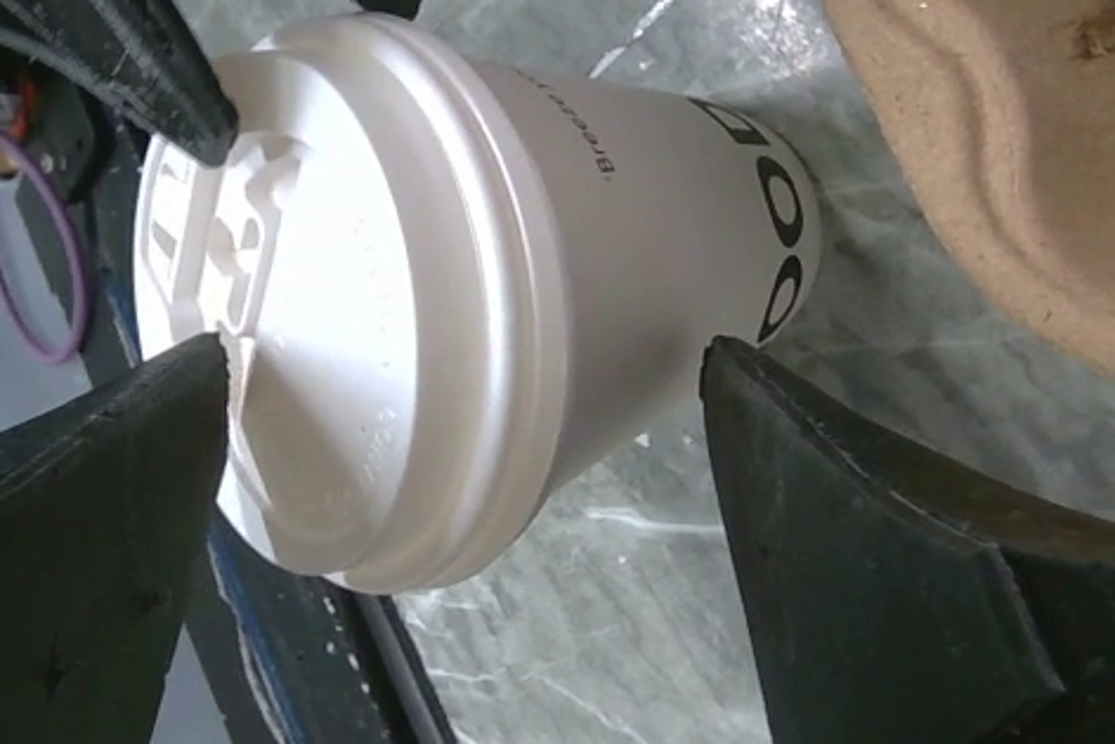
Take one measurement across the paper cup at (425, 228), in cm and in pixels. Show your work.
Actual span ≈ 7.9 cm
Edge pixels: (273, 39), (604, 452)
Span in the image = √((604 - 273)² + (452 - 39)²) = 529 px
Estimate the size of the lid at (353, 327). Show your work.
Actual span ≈ 8.1 cm
Edge pixels: (304, 27), (397, 589)
Span in the image = √((397 - 304)² + (589 - 27)²) = 570 px
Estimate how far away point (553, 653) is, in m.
0.281
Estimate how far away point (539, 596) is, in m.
0.282
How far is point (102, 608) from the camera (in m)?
0.099
